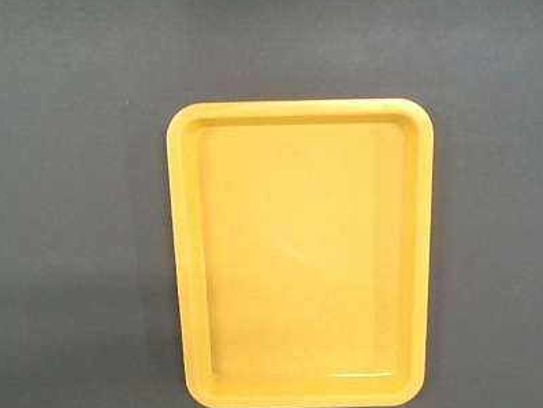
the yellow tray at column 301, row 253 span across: 10.5 in
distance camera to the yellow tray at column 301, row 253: 22.9 in
